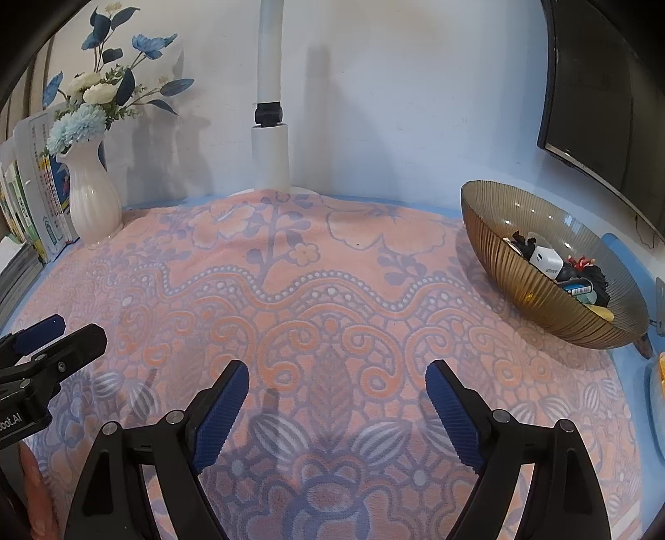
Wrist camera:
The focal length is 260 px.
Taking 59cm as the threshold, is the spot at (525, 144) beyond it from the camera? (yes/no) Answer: No
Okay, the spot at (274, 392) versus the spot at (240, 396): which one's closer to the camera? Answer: spot at (240, 396)
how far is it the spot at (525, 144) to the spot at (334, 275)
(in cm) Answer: 39.7
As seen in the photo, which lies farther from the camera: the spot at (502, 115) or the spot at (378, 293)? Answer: spot at (502, 115)
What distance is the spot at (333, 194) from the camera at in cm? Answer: 39.0
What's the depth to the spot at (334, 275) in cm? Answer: 22.3
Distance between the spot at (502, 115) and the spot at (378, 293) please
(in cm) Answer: 36.0
